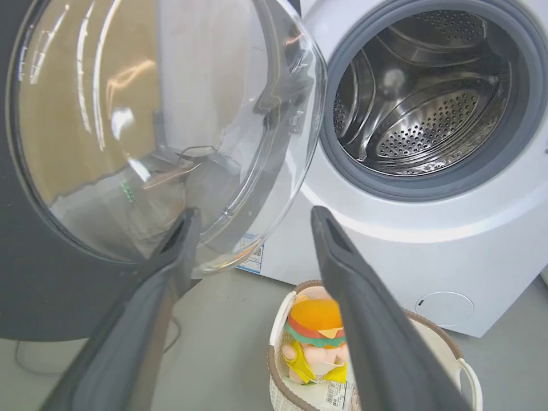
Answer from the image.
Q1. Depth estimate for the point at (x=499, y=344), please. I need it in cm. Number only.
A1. 66.5

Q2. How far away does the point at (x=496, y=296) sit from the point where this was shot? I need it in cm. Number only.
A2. 57.3

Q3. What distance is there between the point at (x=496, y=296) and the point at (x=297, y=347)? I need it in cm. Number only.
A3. 42.4

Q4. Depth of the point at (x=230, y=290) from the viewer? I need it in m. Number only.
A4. 0.703

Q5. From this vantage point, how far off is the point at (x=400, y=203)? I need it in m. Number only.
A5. 0.542

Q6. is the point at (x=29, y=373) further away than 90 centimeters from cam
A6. no

